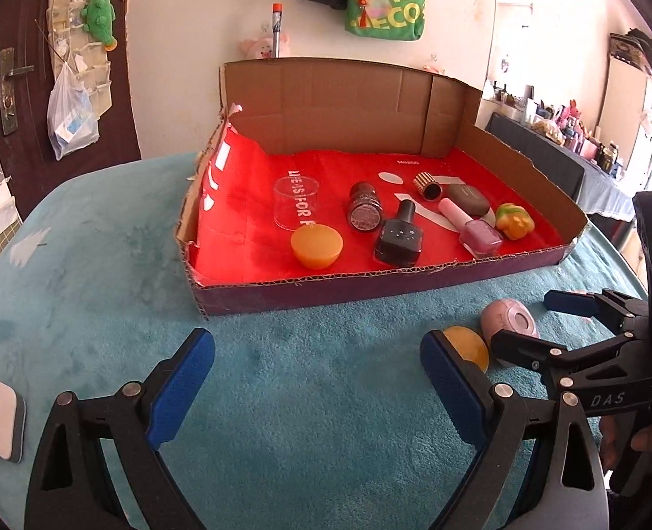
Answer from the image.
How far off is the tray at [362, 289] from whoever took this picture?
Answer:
16.1 cm.
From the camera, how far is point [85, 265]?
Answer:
17.7 cm.
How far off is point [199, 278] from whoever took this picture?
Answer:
12.7 cm.
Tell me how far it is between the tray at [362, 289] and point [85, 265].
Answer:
24.4 cm.
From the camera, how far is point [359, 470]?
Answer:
10.3 cm.
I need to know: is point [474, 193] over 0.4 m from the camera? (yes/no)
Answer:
No.
